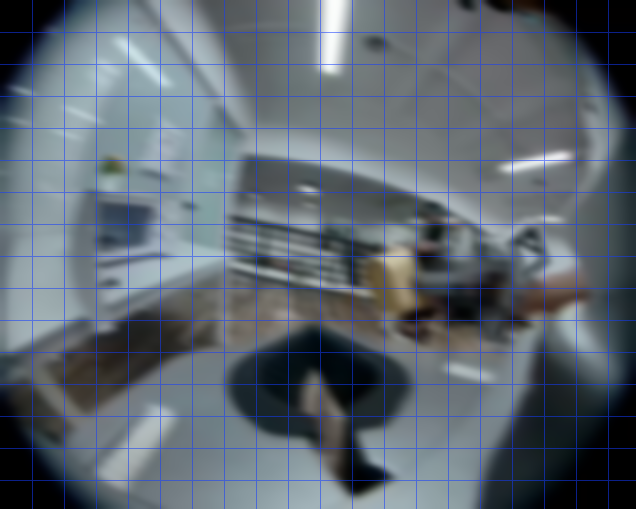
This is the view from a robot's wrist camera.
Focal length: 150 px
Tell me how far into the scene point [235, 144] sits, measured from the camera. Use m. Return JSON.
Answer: {"answer_m": 1.93}
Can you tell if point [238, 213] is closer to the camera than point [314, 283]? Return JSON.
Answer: {"answer": false}
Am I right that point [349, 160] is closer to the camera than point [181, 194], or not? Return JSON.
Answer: {"answer": false}
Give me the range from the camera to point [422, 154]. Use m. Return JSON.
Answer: {"answer_m": 2.38}
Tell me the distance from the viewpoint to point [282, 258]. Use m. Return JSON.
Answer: {"answer_m": 2.94}
